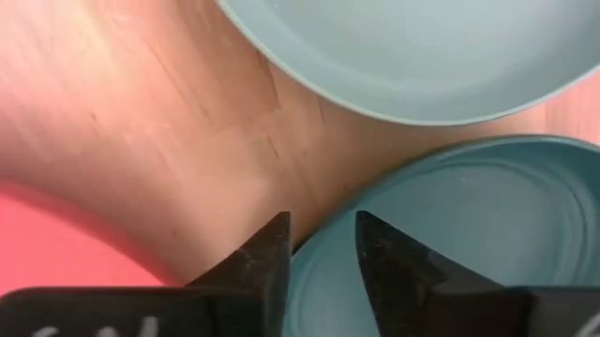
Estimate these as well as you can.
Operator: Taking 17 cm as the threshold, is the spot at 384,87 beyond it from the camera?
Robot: No.
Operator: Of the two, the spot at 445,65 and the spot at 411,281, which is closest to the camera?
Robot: The spot at 411,281.
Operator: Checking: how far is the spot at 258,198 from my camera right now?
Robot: 13.1 cm.
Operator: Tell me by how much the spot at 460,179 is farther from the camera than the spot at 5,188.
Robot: 2.5 cm.
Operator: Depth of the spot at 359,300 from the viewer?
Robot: 14.5 cm.
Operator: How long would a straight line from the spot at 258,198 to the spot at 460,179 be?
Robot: 8.6 cm.
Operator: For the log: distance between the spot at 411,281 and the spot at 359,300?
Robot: 8.9 cm.
